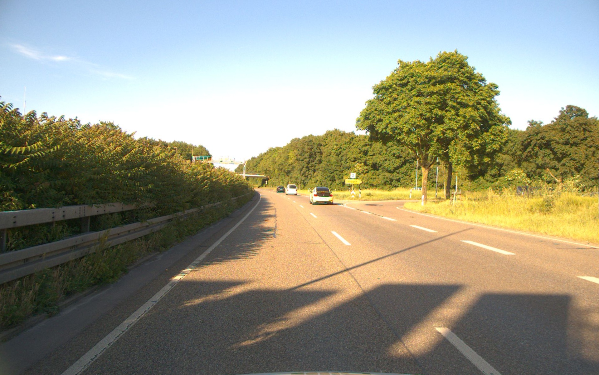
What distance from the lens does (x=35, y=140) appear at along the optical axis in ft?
24.0

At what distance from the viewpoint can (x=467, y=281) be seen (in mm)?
8538

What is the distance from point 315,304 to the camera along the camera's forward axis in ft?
22.2

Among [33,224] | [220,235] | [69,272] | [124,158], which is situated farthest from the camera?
[220,235]

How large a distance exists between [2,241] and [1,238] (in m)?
0.04

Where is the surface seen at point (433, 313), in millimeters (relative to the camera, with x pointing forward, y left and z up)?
(6368, -1628, -1549)

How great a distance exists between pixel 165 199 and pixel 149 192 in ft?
3.14

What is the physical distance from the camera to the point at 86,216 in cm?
809

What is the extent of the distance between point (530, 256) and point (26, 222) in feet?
35.7

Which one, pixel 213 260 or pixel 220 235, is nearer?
pixel 213 260

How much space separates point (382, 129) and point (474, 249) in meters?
30.8

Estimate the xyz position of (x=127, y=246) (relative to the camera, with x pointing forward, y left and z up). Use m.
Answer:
(9.22, 3.24, -1.07)

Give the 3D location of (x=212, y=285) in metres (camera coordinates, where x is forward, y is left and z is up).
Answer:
(7.95, 1.45, -1.52)

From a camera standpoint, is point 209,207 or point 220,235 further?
point 209,207

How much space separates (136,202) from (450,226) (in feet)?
46.1

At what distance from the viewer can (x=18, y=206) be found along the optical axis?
6365 mm

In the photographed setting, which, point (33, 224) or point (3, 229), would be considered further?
point (33, 224)

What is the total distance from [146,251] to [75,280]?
11.5 ft

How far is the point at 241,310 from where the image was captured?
6449 mm

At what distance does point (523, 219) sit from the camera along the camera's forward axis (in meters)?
20.9

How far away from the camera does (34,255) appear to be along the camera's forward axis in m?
6.02

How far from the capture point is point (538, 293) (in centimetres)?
765

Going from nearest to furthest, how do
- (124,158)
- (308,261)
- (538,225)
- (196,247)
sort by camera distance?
(124,158)
(308,261)
(196,247)
(538,225)
